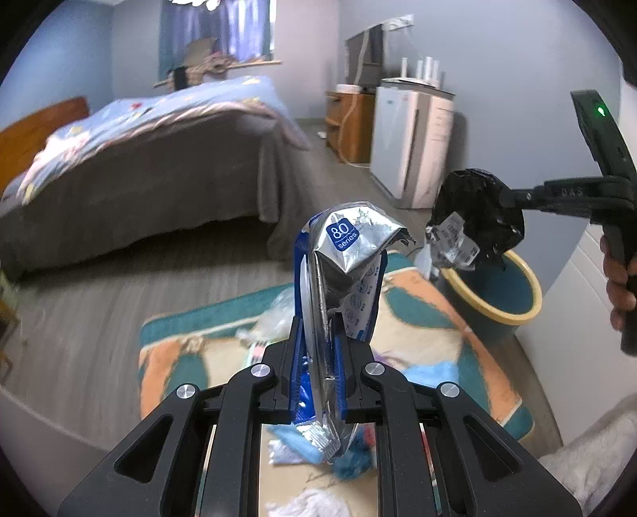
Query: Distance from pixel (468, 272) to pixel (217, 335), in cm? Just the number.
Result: 58.0
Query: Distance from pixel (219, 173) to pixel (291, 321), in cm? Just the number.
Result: 53.5
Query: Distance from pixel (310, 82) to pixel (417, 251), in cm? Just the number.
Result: 277.0
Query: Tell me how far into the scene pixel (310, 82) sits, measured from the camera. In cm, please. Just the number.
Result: 246.1
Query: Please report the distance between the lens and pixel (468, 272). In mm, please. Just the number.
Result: 544
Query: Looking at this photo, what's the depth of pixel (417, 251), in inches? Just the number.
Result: 34.2
